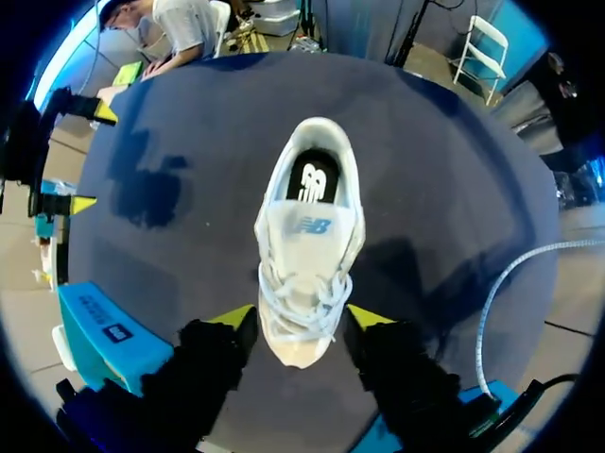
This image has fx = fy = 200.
Q1. Farther one, pixel <410, 164> or pixel <319, 309>?
A1. pixel <410, 164>

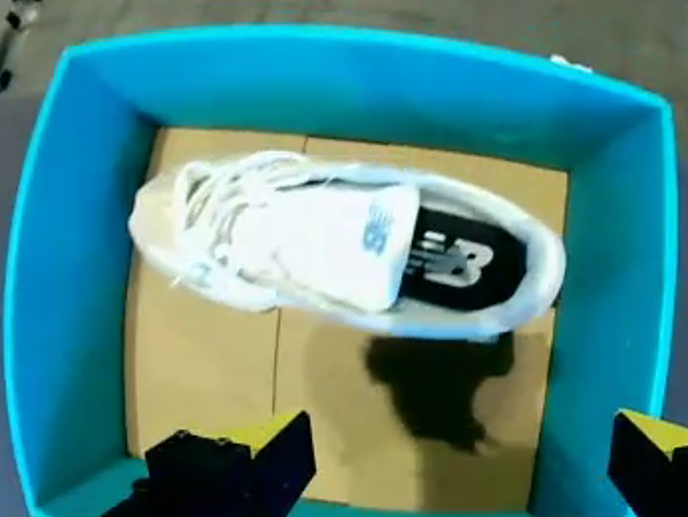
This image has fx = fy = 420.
Q2. Farther one, pixel <289, 354> or pixel <450, 98>?
A2. pixel <289, 354>

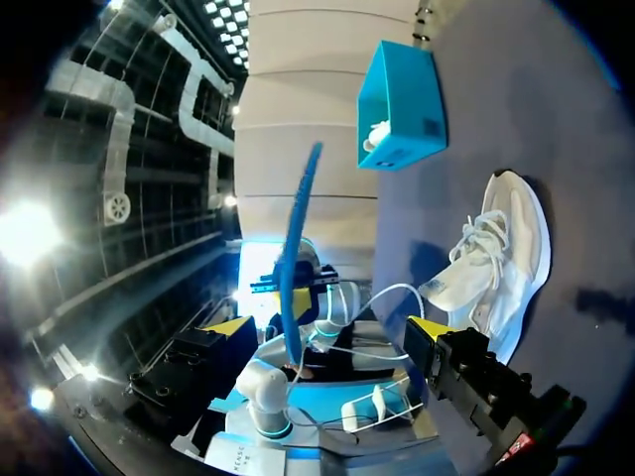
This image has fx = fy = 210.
Q3. Farther one, pixel <257, 212> or pixel <501, 302>?
A3. pixel <257, 212>

